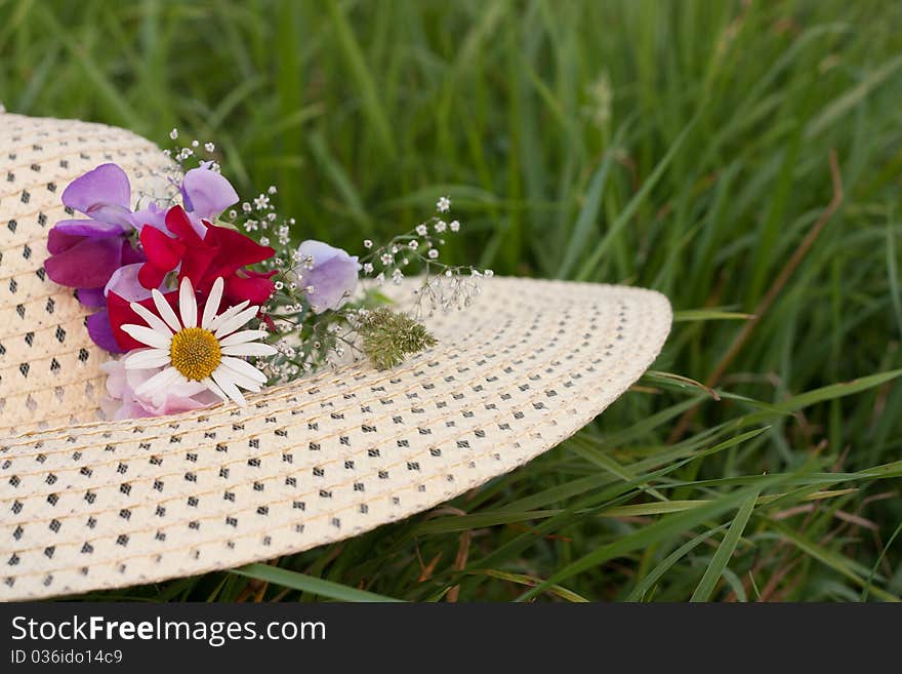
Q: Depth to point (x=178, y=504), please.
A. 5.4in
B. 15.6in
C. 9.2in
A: B.
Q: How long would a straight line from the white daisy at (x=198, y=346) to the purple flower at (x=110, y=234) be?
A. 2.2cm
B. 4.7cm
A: B.
